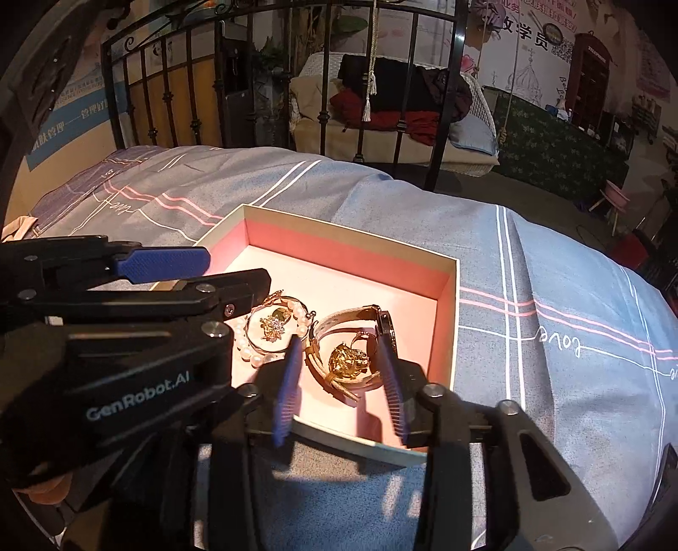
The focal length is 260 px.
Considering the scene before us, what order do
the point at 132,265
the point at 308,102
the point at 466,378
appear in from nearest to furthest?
the point at 132,265 < the point at 466,378 < the point at 308,102

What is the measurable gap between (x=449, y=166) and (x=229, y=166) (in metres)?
1.107

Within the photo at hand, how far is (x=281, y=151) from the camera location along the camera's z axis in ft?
1.340

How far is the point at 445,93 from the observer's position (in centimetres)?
54.1

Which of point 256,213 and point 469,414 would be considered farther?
point 256,213

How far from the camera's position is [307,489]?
109 millimetres

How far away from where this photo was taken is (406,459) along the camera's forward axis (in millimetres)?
103

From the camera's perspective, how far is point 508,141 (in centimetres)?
160.1

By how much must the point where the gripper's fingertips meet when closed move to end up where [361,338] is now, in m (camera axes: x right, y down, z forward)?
(0.016, 0.011, 0.061)

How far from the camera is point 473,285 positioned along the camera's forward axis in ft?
0.763

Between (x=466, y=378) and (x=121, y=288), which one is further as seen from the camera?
(x=121, y=288)

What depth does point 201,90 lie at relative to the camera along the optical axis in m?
0.601

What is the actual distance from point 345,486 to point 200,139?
3.209 feet

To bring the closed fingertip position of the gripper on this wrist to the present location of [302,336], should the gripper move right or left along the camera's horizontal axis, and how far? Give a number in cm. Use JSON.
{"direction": "left", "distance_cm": 2.6}

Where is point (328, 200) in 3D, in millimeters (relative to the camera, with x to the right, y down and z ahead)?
(-12, -91, 315)

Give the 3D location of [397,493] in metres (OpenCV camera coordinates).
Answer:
(0.034, 0.126, 0.108)

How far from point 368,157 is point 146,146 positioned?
933 mm

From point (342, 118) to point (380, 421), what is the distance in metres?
1.320

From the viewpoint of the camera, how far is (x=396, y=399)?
79 mm

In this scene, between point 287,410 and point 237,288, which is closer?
point 287,410

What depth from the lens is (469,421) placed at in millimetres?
62

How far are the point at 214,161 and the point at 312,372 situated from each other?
386 mm

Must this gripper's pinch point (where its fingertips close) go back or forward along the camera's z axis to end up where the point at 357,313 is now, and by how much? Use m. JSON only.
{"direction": "forward", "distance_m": 0.054}

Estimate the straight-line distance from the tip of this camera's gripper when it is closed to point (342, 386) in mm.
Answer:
36

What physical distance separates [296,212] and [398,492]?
28.5 cm

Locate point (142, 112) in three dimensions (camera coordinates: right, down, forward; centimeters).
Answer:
(-75.2, -62.2, 64.2)

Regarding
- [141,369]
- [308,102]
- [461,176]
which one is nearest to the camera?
[141,369]
